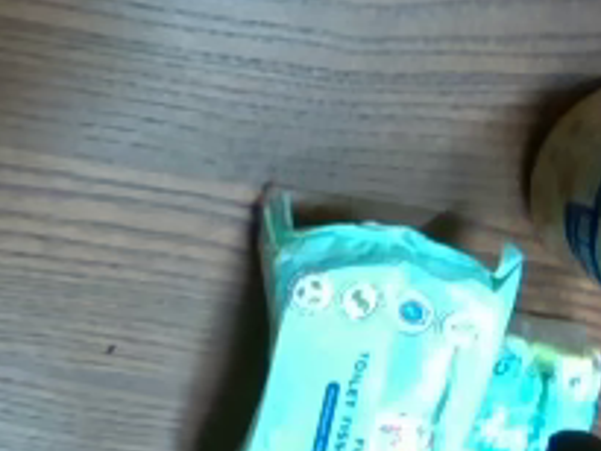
Question: What depth would a depth sensor at the camera report for point [148, 54]? Report lengths in cm. Digits only.
Answer: 28.4

Question: Distance from camera to point [150, 203]: does it exceed 40 centimetres? Reply YES or NO.
Answer: NO

Question: How far is point [192, 265] from where the picture was taken? Report lengths in cm. Digits only.
Answer: 31.2

Question: In this picture, how far from the camera is point [71, 396]? Report lengths in cm. Digits only.
Answer: 31.7

Question: In this picture, how far from the camera is point [288, 133]? Report lengths in cm. Digits only.
Answer: 30.5

Question: How far away does point [499, 194] sit from the point where this was shot? Report lengths in cm. Digits only.
Answer: 33.2

